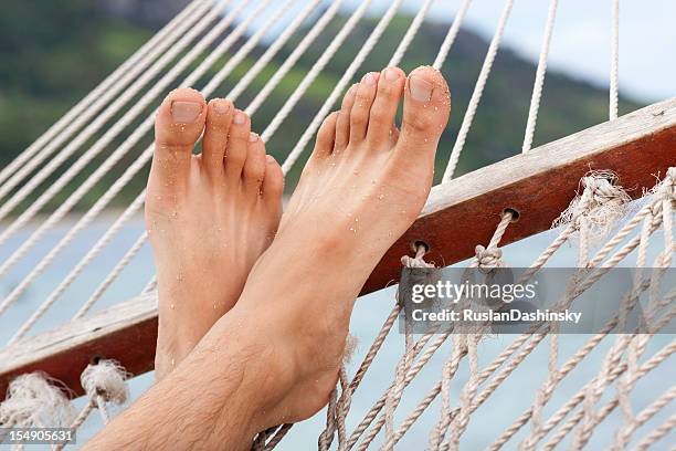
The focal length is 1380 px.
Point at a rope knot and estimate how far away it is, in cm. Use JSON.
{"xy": [595, 206], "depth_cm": 93.0}
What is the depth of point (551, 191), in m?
0.96
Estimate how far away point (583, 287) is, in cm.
88.5
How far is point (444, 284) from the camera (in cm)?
95.9
